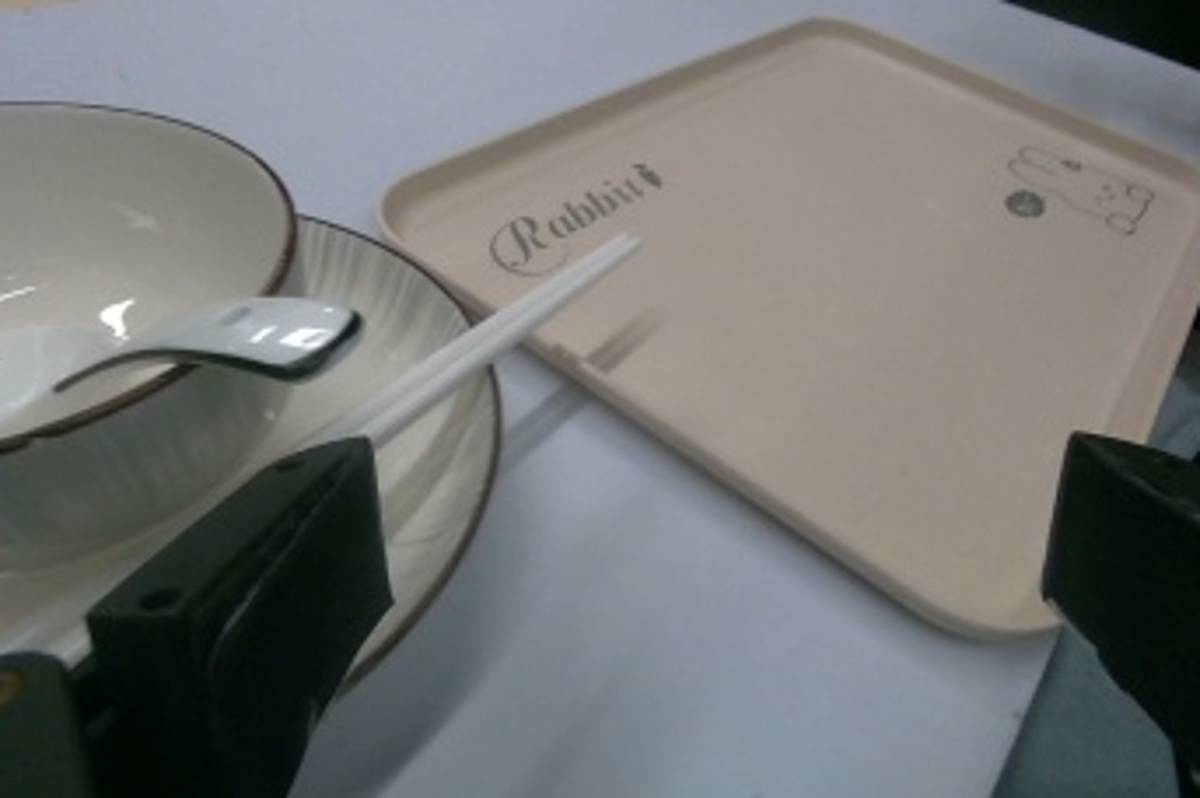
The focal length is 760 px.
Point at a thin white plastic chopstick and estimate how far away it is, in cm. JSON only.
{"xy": [558, 288], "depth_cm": 21.6}
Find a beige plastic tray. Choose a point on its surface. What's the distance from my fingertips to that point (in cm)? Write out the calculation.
Where the fingertips would meet: pixel (701, 470), depth ≈ 11.4 cm
Beige plastic tray: pixel (900, 302), depth ≈ 30.2 cm
Forward = object depth − fingertip depth = 30.2 − 11.4 = 18.8 cm
Right of the fingertips ≈ 9.5 cm
Down from the fingertips ≈ -5.4 cm
Total distance = √(forward² + right² + down²) = √(18.8² + 9.5² + (-5.4)²) = 21.7 cm
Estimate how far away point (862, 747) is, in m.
0.18
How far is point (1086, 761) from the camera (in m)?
0.18
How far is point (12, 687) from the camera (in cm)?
5.7
